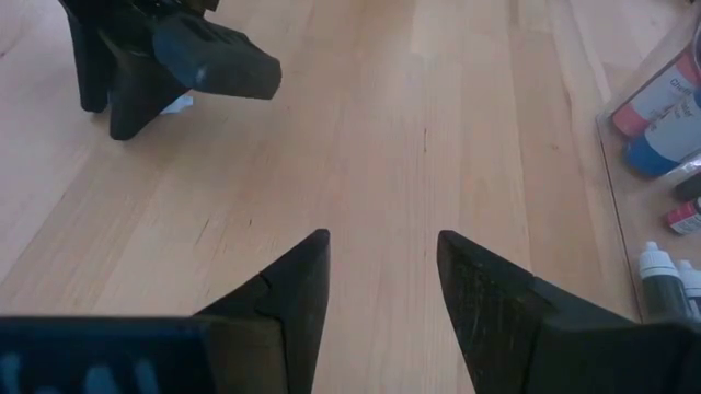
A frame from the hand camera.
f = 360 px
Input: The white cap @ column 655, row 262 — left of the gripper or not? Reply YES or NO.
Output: NO
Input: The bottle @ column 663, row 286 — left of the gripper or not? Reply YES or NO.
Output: NO
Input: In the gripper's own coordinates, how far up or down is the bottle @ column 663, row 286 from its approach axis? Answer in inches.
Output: It's 2.5 in down in the gripper's frame.
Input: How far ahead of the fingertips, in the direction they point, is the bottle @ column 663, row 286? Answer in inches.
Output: About 3.0 in along the axis.
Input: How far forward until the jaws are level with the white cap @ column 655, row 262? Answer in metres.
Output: 0.085 m more.
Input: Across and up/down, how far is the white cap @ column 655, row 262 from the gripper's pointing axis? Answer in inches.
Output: It's 6.7 in right and 2.1 in down.
